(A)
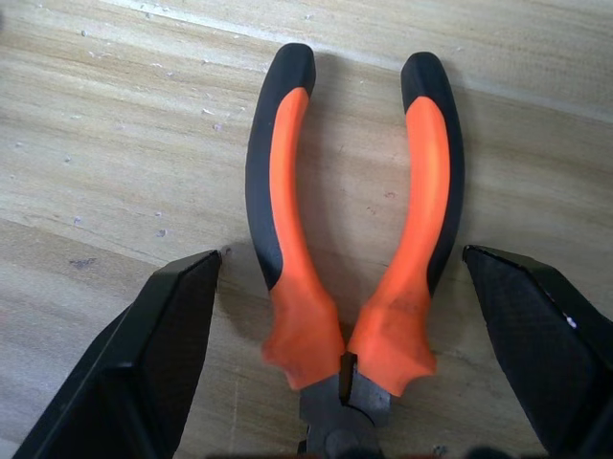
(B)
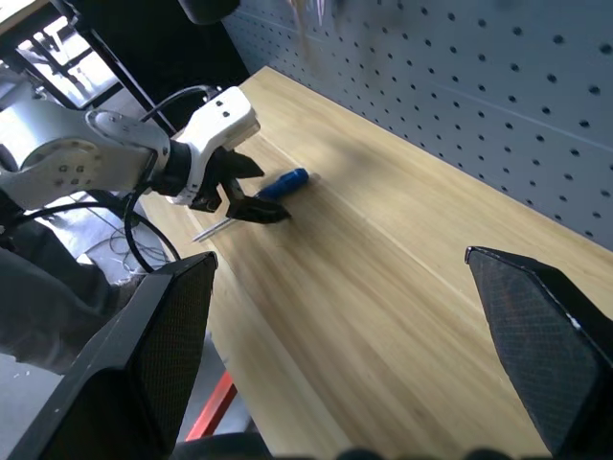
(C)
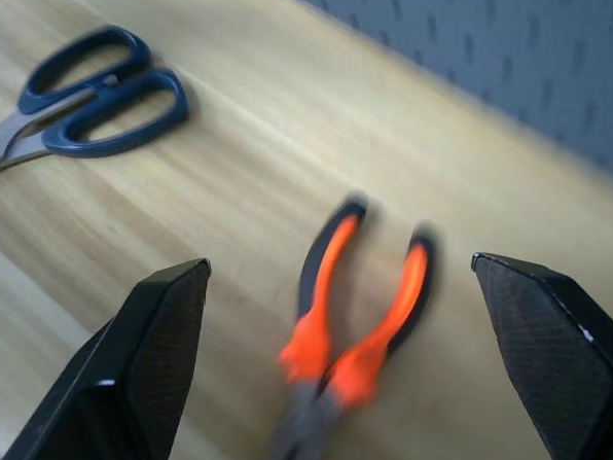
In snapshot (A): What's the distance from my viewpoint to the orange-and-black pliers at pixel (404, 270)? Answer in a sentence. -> The distance between the lens and the orange-and-black pliers at pixel (404, 270) is 0.092 metres.
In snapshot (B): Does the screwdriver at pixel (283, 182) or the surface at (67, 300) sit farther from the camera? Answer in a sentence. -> Depth comparison of the screwdriver at pixel (283, 182) and the surface at (67, 300): the farther is the surface at (67, 300).
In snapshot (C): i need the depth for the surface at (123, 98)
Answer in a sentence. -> The distance from the camera to the surface at (123, 98) is 0.222 metres.
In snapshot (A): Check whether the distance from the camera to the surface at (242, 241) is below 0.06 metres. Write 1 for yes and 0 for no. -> 0
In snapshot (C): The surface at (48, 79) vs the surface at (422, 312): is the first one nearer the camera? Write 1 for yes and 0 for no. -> 0
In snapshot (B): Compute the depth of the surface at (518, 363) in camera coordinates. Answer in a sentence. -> The camera sees the surface at (518, 363) at a depth of 0.081 metres.
